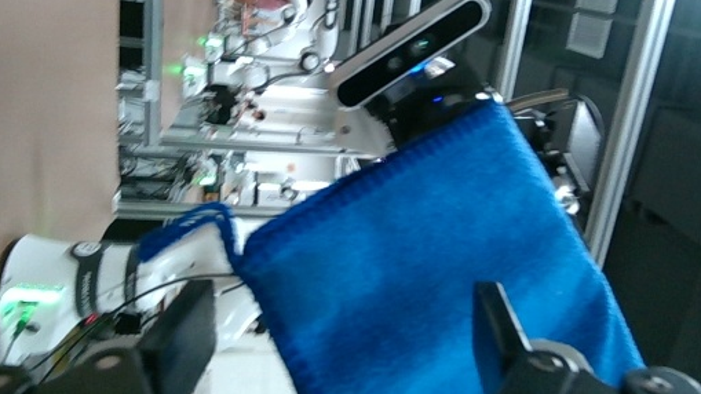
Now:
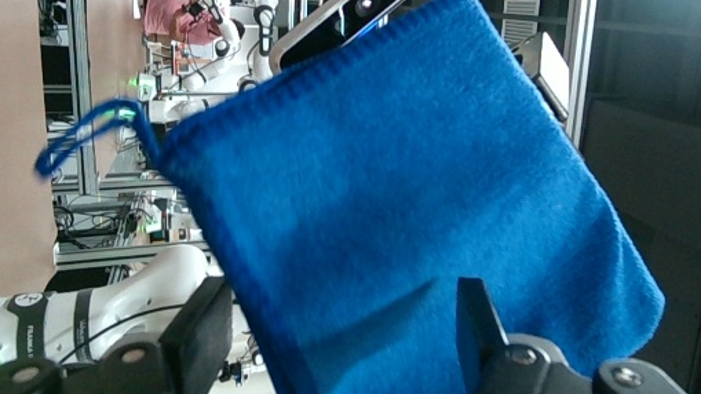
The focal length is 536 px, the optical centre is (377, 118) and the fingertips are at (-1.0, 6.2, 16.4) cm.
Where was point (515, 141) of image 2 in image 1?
[525, 237]
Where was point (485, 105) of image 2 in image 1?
[502, 208]
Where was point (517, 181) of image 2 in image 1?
[524, 274]
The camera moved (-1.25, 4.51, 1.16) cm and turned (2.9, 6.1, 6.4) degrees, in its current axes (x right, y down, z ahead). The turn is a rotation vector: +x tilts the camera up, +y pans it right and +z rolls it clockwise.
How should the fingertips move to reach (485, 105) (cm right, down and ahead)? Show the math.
Same point in image 1: (502, 208)
Lens distortion: small
Without the rotation = (502, 208) rotated by (-2.9, -6.1, -6.4) degrees = (455, 223)
Parallax in y = 223 - 105 = 118 px
Pixels from centre = 223 - 118 = 105 px
Depth = (focal length * move down - pixels from centre * move ahead) / parallax = (536 * 4.51 - 105 * 1.16) / 118 = (2417.36 - 121.8) / 118 = 2295.56 / 118 = 19.5 cm
Right of the camera = (x - centre x) * depth / focal length = (485 - 377) * 19.5 / 536 = 3.9 cm
Down from the camera = (y - centre y) * depth / focal length = (105 - 118) * 19.5 / 536 = -0.5 cm
Offset = (right, down, depth) - fingertips = (3.9, -0.5, 19.5) - (-1.0, 6.2, 16.4) = (4.9, -6.7, 3.1) cm
Between the fingers? no
